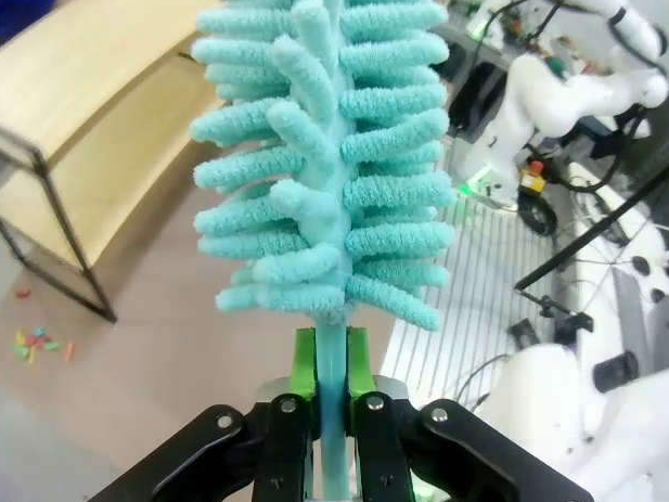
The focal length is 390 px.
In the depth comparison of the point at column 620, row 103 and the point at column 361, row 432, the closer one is the point at column 361, row 432.
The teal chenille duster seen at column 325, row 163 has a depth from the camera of 101 mm.
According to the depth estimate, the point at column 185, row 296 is 622 mm from the camera.
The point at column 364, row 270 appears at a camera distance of 120 mm.
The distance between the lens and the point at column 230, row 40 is 101 mm.
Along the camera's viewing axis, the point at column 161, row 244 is 648 mm out.
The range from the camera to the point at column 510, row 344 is 894 mm.
